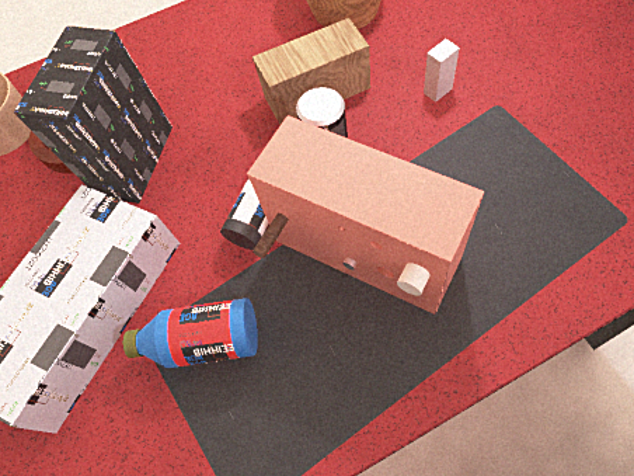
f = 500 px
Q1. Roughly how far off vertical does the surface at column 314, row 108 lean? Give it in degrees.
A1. 90 deg

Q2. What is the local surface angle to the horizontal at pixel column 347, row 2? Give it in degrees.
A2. 79 deg

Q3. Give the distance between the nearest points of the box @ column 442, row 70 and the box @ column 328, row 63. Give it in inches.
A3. 3 inches

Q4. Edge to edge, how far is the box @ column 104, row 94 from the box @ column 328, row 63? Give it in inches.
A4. 5 inches

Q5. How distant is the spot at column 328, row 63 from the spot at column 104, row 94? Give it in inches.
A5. 11 inches

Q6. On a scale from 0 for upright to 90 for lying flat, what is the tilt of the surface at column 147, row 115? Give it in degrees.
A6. 0 deg

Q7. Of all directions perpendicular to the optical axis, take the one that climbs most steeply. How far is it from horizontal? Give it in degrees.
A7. 27 deg

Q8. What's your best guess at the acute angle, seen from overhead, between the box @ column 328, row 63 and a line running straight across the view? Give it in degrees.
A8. 25 deg

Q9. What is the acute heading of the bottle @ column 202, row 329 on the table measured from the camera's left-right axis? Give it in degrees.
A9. 6 deg

